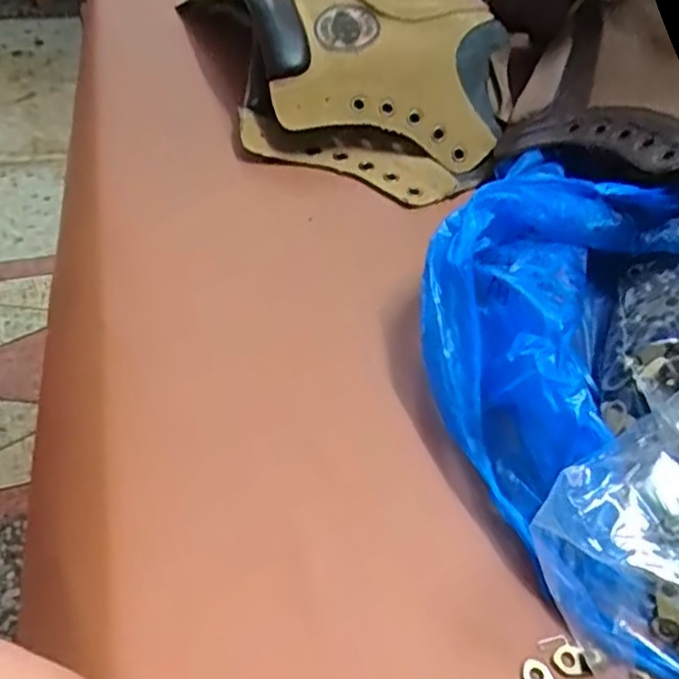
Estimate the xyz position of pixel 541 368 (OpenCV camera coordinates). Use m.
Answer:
(0.075, 0.011, 0.266)

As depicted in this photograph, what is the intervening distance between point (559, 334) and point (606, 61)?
0.214 metres

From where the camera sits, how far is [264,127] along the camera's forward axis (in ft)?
1.433

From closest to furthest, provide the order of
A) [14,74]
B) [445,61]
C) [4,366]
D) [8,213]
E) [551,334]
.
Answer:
[551,334] → [445,61] → [4,366] → [8,213] → [14,74]

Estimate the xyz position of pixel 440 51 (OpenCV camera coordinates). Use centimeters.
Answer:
(6.2, -17.5, 43.5)

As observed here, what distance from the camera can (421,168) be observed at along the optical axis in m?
0.429

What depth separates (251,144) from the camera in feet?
1.424

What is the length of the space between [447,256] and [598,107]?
145 millimetres

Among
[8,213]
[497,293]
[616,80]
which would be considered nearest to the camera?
[497,293]

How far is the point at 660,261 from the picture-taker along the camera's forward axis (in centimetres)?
35.3

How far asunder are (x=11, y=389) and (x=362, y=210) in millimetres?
1233

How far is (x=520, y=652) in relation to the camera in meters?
0.241

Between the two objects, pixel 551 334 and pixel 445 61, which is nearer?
pixel 551 334

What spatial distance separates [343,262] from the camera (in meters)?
0.408

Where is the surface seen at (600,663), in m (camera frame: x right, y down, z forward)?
(0.086, 0.106, 0.237)

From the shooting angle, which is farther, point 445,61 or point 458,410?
point 445,61

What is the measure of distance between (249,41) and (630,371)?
0.325m

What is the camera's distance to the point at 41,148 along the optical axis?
232.3cm

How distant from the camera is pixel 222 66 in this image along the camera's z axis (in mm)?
546

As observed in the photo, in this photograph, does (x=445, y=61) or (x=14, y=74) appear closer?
(x=445, y=61)

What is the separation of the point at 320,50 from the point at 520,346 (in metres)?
0.250

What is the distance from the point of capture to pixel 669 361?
0.305m

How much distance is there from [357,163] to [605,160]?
0.475 feet
